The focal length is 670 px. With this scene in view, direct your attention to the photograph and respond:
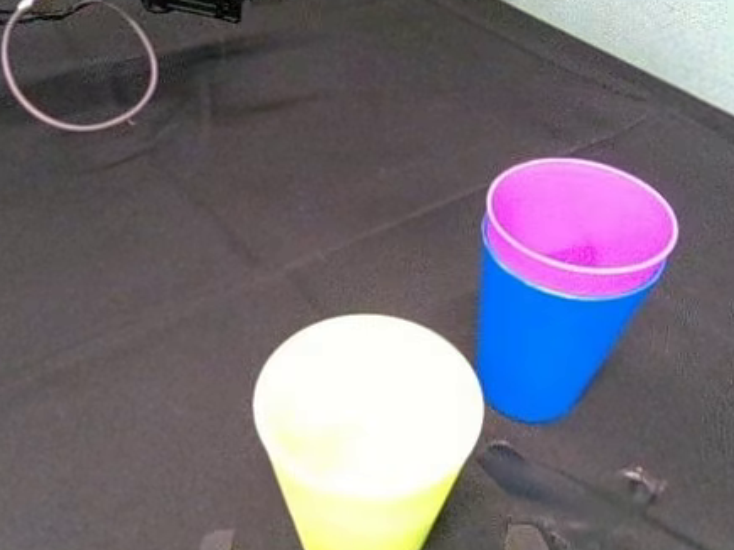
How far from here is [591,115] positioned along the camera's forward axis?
474mm

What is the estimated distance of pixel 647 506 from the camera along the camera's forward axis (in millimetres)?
251

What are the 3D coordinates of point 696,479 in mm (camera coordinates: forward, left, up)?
(261, -129, -81)

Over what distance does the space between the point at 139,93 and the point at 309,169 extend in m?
0.16

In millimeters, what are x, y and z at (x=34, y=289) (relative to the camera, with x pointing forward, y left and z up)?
(329, 170, -7)

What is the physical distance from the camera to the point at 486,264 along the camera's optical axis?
243 millimetres

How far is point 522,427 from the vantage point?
0.28 m

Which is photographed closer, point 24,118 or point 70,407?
point 70,407

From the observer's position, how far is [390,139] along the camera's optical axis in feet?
1.46

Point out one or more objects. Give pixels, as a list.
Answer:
- yellow-green cup (370, 447)

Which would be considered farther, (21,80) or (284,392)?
(21,80)

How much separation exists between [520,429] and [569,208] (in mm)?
92

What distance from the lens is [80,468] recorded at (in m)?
0.25

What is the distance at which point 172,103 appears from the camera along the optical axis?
0.47 m

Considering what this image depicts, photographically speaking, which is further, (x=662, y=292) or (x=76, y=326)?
(x=662, y=292)

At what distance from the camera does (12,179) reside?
0.40m

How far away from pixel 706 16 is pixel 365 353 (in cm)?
72.8

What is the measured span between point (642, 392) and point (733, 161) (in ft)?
0.70
